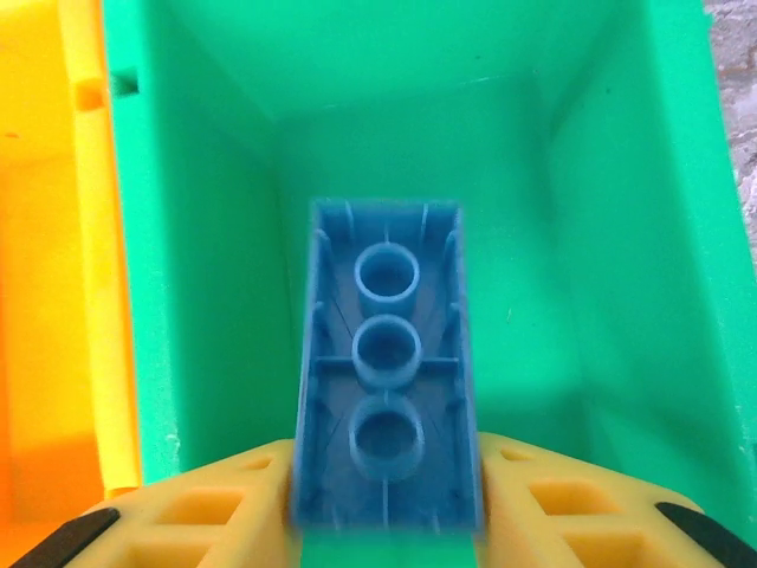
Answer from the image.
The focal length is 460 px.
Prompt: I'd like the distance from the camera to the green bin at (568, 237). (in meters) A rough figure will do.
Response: 0.15 meters

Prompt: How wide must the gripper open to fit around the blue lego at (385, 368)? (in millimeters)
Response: 32 millimeters

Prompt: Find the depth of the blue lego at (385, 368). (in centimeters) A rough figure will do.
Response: 9 centimeters

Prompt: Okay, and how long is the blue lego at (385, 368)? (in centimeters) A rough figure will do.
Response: 6 centimeters

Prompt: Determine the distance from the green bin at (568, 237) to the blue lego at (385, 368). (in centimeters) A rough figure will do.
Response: 9 centimeters

